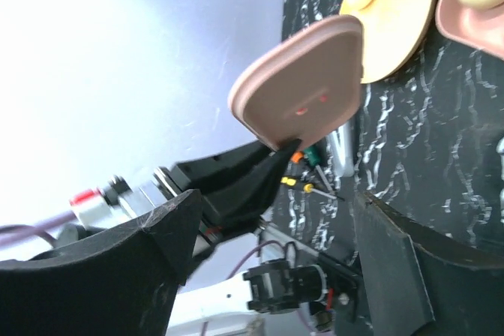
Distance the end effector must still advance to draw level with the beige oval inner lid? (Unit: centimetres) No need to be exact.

approximately 41cm

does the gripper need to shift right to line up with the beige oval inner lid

yep

